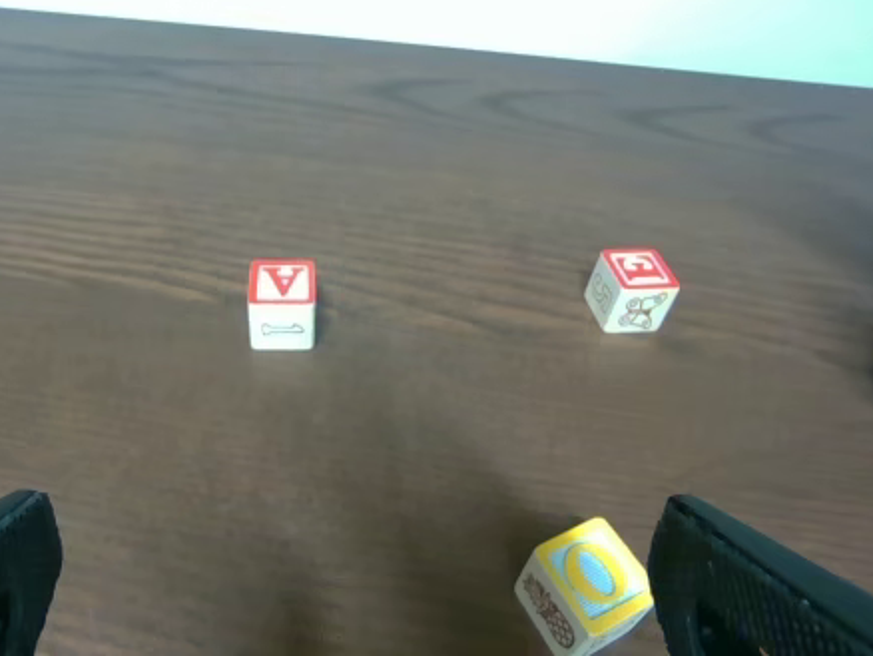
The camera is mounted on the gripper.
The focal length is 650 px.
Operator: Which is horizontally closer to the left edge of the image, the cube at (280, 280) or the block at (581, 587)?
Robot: the cube
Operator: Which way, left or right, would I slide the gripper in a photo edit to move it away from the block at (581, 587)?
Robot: left
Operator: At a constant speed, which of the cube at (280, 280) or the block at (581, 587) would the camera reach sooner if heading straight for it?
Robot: the block
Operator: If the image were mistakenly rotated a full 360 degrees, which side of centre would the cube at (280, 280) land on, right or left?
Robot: left
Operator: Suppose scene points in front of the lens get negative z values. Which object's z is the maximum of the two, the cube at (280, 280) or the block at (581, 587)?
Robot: the block
